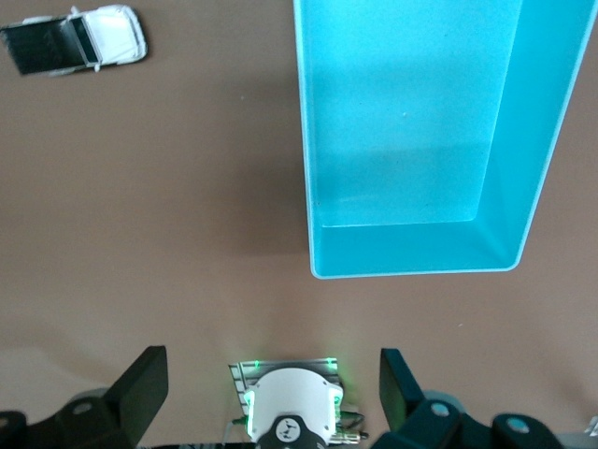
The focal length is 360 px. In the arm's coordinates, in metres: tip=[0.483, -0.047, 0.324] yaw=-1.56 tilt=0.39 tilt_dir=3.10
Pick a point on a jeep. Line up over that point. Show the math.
Jeep: at (76, 39)
Spot straight below the gripper: (293, 146)
Gap right in the picture ≈ -0.216 m
Gap up in the picture ≈ 0.123 m
Picture right, in the arm's axes = (cos(yaw), sin(yaw)) = (cos(-1.56), sin(-1.56)) = (0.011, -1.000)
Picture up, in the arm's axes = (-sin(yaw), cos(yaw)) = (1.000, 0.011)
Move = gap right × picture right + gap up × picture up = -0.216 × (0.011, -1.000) + 0.123 × (1.000, 0.011) = (0.121, 0.217) m
Goal = tip + move = (0.483, -0.047) + (0.121, 0.217) = (0.604, 0.170) m
Distance to move = √(0.121² + 0.217²) = 0.248 m
Lined up before the move (within 0.02 m)? 0.248 ≥ 0.02, so no
